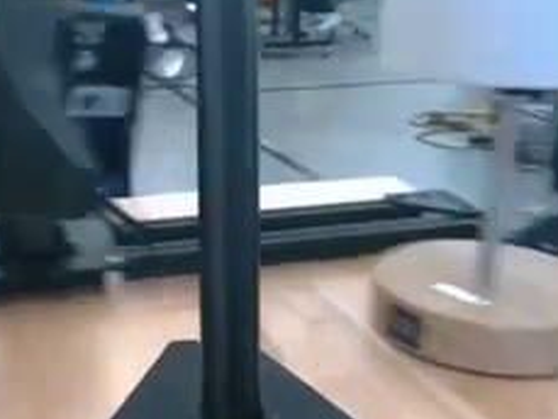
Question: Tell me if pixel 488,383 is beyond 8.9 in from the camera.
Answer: yes

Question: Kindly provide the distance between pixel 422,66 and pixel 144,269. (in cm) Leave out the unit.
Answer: 25.0

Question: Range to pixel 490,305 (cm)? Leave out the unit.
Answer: 51.5

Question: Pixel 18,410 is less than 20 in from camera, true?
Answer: yes

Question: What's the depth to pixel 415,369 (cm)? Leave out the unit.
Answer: 50.0

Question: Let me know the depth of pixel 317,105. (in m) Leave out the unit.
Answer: 4.507

